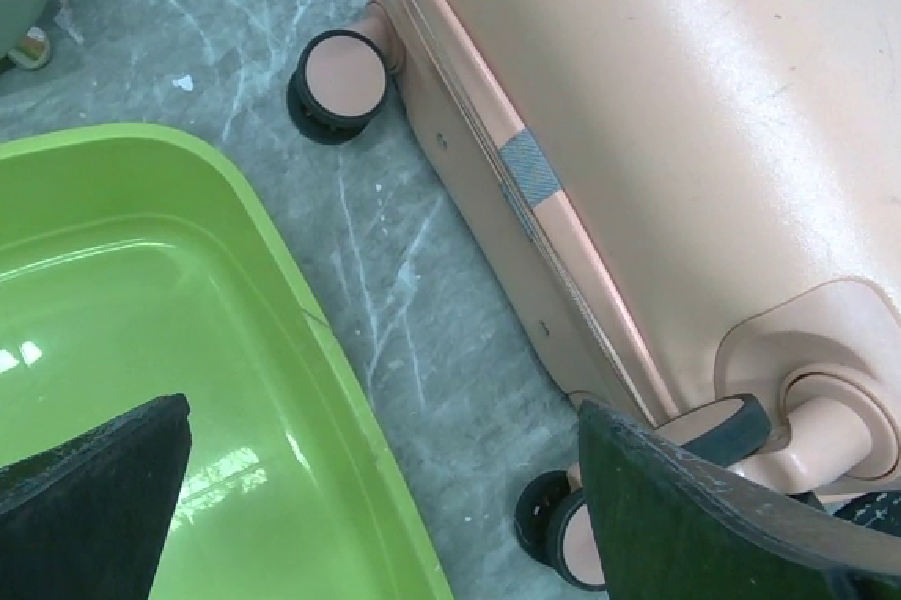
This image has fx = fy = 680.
Question: Starting at the luggage seen at [749, 140] and applying the offset to the wheel seen at [342, 76] twice, on which side of the wheel seen at [342, 76] do you land, right or left?
Answer: Left.

Question: Seen by the camera, which item is not farther right, the luggage seen at [749, 140] or the wheel seen at [342, 76]?
Answer: The wheel.

Question: Judging sizes from this photo as if everything were the same distance away, would you underestimate or overestimate the size of the wheel seen at [342, 76] relative to the luggage seen at [749, 140]?
Answer: Underestimate.

